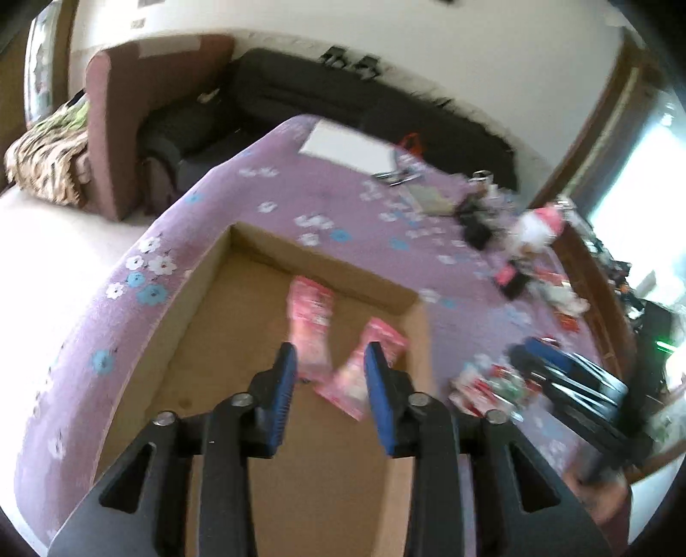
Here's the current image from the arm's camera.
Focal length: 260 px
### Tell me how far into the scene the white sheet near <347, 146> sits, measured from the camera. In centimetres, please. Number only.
51.4

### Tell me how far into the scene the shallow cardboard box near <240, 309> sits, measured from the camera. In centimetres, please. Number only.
22.0

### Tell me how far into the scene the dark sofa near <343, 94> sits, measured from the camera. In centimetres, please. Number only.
115.2

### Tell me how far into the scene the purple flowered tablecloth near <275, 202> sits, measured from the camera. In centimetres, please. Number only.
32.2

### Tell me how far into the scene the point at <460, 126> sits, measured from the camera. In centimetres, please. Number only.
119.7

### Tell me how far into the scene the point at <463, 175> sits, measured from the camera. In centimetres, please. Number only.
134.2

